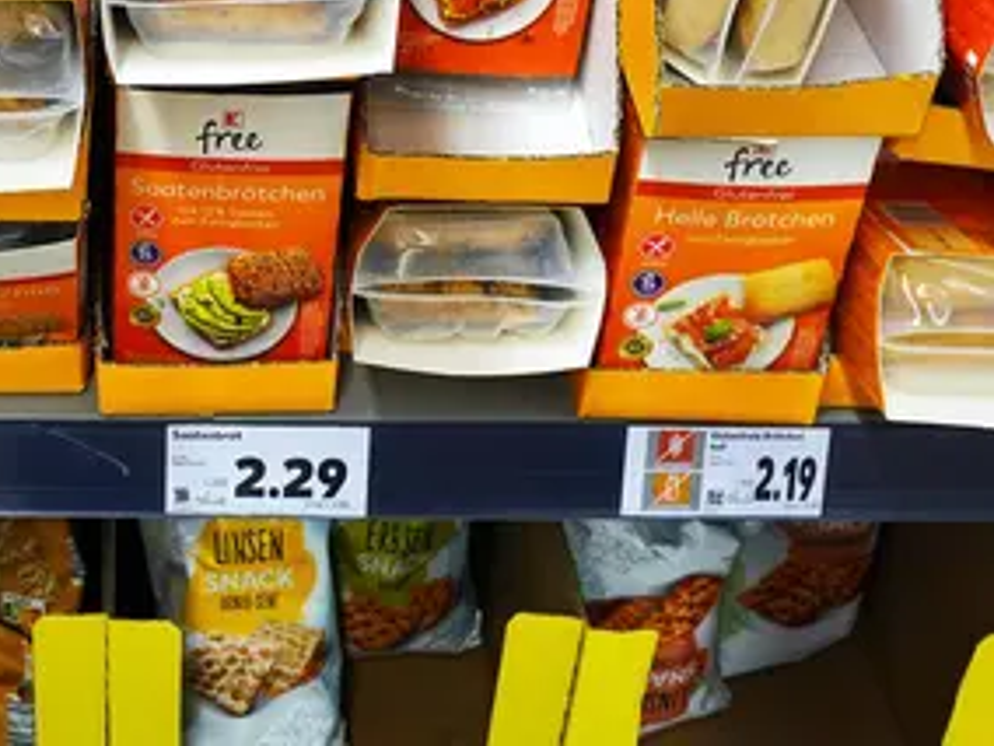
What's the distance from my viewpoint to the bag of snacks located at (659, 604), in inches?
56.7 inches from the camera.

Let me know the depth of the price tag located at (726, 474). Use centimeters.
Approximately 122.5 centimeters.

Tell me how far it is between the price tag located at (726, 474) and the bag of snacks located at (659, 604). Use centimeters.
Roughly 23.9 centimeters in a straight line.

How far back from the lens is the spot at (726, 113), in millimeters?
Approximately 1126 millimeters.

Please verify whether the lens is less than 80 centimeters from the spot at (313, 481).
nope

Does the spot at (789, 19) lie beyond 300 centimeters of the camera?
nope

